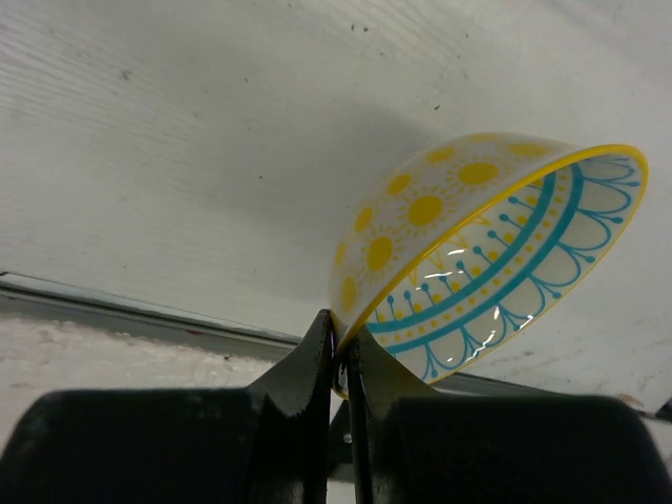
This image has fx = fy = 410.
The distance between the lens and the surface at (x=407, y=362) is 17 centimetres.
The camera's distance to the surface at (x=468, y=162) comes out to 11 centimetres.
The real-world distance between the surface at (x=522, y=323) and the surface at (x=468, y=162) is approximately 9 centimetres.
